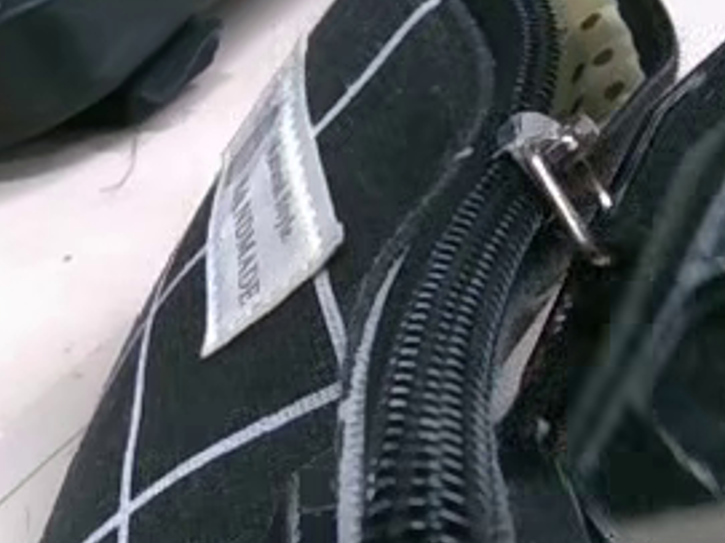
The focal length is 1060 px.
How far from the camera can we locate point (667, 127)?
85 mm

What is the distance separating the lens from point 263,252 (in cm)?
13.7

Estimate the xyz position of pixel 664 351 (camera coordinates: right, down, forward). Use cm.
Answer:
(2.1, 0.6, 7.7)

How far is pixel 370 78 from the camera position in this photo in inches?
5.56

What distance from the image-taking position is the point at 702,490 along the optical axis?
0.083 meters

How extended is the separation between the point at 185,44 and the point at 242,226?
26.0cm

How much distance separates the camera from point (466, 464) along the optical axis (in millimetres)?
65

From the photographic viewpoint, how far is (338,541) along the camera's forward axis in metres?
0.063

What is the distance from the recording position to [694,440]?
79 mm

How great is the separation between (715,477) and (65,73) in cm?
31.2

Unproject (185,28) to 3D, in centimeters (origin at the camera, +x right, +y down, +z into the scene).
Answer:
(-6.4, -8.7, 39.6)

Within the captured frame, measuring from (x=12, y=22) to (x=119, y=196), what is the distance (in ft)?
0.212

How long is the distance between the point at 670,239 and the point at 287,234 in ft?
0.216

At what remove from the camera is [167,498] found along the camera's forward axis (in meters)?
0.120

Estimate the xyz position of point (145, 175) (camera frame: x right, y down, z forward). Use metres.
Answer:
(-0.071, -0.031, 0.352)

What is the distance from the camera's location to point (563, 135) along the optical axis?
88 mm
